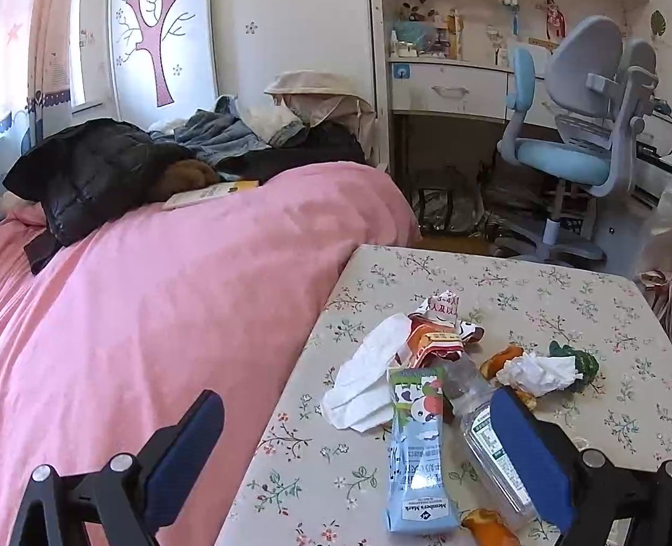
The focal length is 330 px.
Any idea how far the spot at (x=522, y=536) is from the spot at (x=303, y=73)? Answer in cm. 111.5 cm
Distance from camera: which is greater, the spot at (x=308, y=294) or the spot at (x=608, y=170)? the spot at (x=608, y=170)
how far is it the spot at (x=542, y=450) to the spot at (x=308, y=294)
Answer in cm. 34.3 cm
